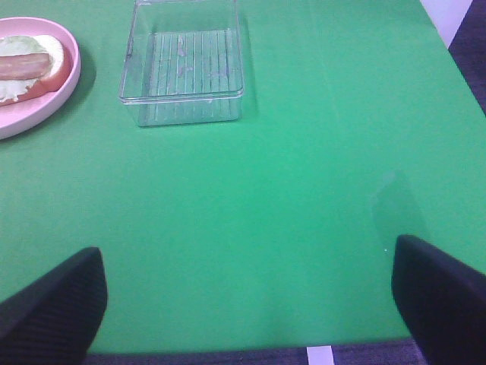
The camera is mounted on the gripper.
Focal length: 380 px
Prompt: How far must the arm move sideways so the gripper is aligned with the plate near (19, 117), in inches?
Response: left 9.7

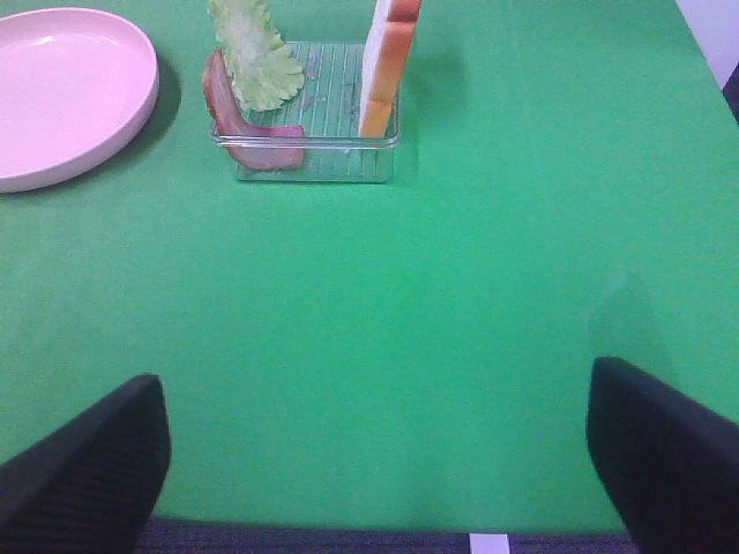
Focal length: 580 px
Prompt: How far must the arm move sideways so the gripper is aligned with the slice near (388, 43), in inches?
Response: right 0.7

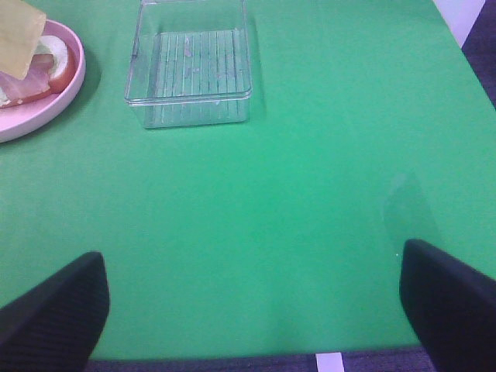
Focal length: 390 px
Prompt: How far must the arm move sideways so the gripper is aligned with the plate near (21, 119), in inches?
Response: left 9.7

